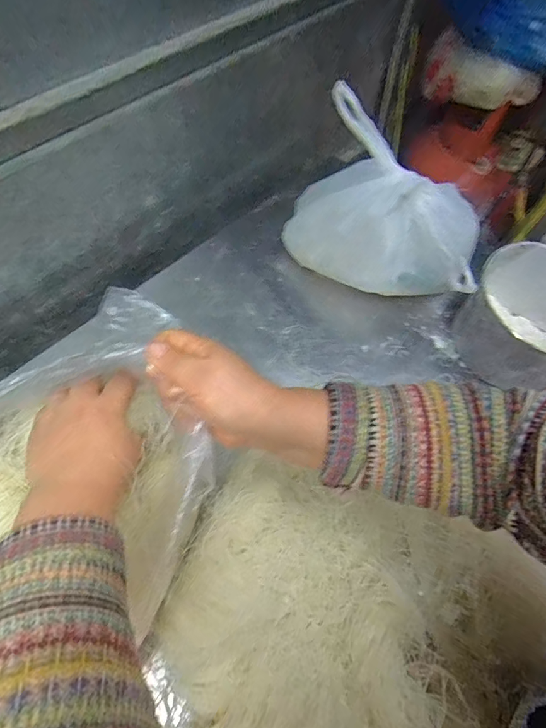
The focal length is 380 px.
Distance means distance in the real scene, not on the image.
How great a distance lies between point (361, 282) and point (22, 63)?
47.6 centimetres

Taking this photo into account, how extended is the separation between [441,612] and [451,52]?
887 millimetres

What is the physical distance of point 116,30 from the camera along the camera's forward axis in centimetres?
43.1

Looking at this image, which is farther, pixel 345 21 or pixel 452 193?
pixel 345 21

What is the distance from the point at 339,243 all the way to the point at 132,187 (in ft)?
1.013

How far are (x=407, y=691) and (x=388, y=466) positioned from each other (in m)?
0.181

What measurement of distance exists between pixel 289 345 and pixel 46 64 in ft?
1.363

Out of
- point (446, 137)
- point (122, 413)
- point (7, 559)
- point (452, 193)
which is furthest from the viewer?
point (446, 137)

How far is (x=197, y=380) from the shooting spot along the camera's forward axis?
27.5cm

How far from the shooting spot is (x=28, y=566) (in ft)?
0.704

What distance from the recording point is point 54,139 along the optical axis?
438 millimetres

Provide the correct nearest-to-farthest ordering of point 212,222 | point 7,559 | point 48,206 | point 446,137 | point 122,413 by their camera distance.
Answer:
point 7,559, point 122,413, point 48,206, point 212,222, point 446,137

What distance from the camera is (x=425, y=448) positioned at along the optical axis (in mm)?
276

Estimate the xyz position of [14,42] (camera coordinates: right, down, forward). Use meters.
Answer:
(-0.252, -0.313, 0.375)

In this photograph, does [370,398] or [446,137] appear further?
[446,137]

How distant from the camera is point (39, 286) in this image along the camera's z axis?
21.02 inches

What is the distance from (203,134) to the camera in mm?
604

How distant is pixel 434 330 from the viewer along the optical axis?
1.884ft

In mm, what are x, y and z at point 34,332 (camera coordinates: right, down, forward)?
(-355, -47, 574)

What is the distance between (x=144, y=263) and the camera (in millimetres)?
640

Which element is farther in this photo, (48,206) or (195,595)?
(48,206)

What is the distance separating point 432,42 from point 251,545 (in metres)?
0.925

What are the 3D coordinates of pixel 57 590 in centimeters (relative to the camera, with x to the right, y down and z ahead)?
(-11.7, 12.3, 20.9)
